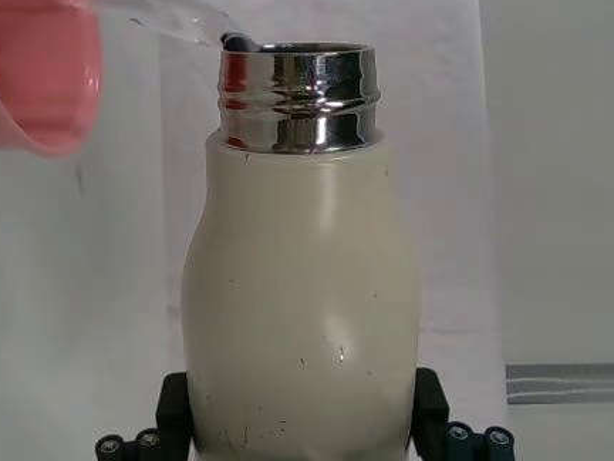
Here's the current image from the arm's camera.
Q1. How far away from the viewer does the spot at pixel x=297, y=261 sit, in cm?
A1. About 13.6 cm from the camera.

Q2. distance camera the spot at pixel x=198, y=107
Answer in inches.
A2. Maybe 22.0 in.

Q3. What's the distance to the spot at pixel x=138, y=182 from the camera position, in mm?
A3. I'd estimate 431 mm.

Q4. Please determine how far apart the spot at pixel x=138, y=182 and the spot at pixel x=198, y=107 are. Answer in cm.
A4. I'd say 15.7 cm.

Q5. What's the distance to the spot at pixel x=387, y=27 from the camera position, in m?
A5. That's 0.550 m.

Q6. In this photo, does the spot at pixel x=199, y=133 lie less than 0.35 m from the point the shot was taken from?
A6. nope

